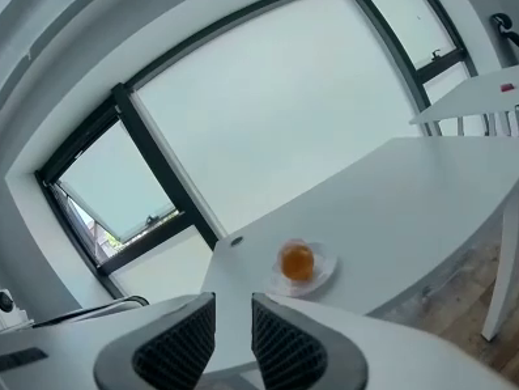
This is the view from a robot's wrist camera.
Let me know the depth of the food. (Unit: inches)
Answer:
around 13.3 inches
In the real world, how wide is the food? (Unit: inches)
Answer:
around 2.4 inches
